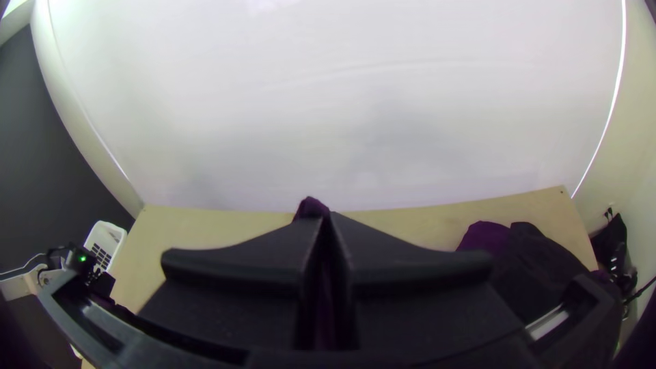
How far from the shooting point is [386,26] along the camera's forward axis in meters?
0.330

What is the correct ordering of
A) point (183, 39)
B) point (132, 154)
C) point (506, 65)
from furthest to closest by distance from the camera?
point (132, 154) > point (183, 39) > point (506, 65)

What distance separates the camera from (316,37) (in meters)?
0.361

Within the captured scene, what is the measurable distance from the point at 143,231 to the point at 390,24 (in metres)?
0.822

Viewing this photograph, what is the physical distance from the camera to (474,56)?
0.328 m

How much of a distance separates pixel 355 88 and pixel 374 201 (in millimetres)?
308

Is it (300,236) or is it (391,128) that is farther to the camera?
(391,128)

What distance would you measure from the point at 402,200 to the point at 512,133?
32.3cm

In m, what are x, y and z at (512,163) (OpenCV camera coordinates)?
(0.452, 0.017, 0.450)

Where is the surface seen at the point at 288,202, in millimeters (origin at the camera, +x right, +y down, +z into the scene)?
(-115, 130, 652)

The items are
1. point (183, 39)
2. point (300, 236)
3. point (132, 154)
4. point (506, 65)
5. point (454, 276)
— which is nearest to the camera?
point (454, 276)

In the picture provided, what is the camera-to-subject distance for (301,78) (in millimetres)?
413

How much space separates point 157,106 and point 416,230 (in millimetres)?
677

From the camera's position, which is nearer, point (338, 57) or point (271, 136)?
point (338, 57)

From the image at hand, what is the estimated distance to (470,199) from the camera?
0.542 meters

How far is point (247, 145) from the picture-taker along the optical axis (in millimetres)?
535

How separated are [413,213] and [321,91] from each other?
284 millimetres

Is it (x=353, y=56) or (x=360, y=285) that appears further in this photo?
(x=353, y=56)

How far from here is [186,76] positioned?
0.432 meters

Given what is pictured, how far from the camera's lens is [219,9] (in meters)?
0.336

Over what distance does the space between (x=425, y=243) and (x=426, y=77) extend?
288 mm

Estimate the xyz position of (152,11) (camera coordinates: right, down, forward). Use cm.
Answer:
(-38.9, -32.1, 32.9)

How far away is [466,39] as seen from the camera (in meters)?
0.313
